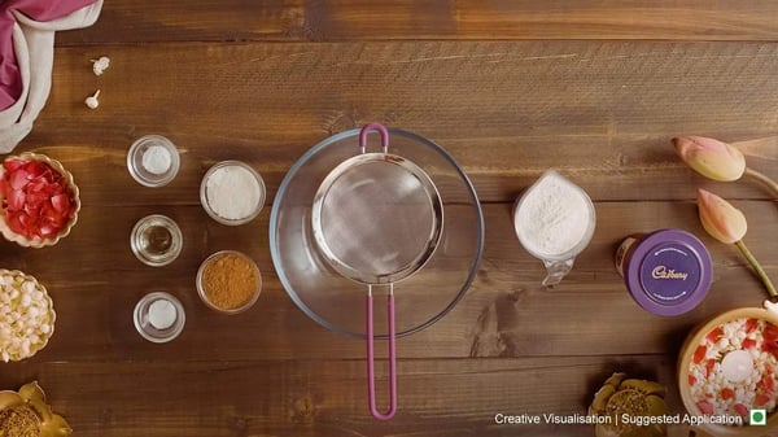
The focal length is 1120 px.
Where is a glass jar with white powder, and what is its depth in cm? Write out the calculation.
Location: (554, 223)
Edges: (553, 170), (556, 283)
Apparent span = sqrt((556 - 553)^2 + (283 - 170)^2) = 113 px
Real span ≈ 12.8 cm
Depth = focal length * real span / apparent span = 1120 * 12.8 / 113 = 126.9 cm
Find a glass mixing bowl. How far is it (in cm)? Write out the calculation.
Location: (348, 292)
Edges: (270, 243), (483, 240)
Apparent span = sqrt((483 - 270)^2 + (243 - 240)^2) = 213 px
Real span ≈ 23.6 cm
Depth = focal length * real span / apparent span = 1120 * 23.6 / 213 = 124.1 cm
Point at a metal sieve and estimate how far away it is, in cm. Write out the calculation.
Location: (376, 230)
Edges: (374, 123), (381, 416)
Apparent span = sqrt((381 - 374)^2 + (416 - 123)^2) = 293 px
Real span ≈ 32.6 cm
Depth = focal length * real span / apparent span = 1120 * 32.6 / 293 = 124.6 cm
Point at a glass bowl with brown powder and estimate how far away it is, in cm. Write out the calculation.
Location: (228, 282)
Edges: (197, 270), (258, 293)
Apparent span = sqrt((258 - 197)^2 + (293 - 270)^2) = 65 px
Real span ≈ 7.5 cm
Depth = focal length * real span / apparent span = 1120 * 7.5 / 65 = 129.2 cm
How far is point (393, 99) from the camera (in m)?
1.309
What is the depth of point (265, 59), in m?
1.310
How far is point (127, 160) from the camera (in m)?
1.296
